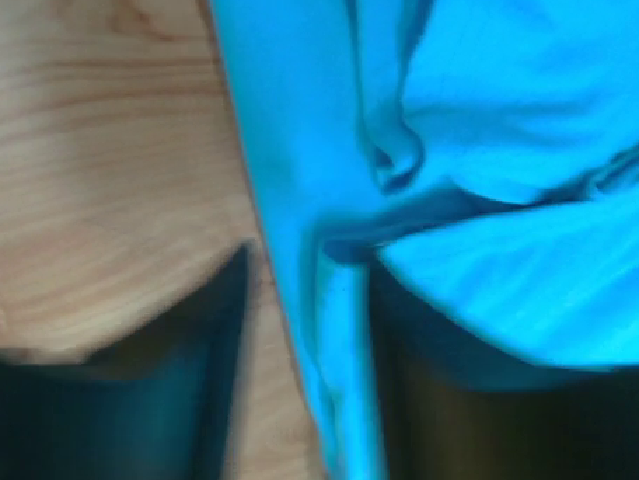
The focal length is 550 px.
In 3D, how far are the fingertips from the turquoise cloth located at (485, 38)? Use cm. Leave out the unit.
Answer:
7.8
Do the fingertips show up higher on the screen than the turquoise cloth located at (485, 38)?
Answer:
no
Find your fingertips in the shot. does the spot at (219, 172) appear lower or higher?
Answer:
higher
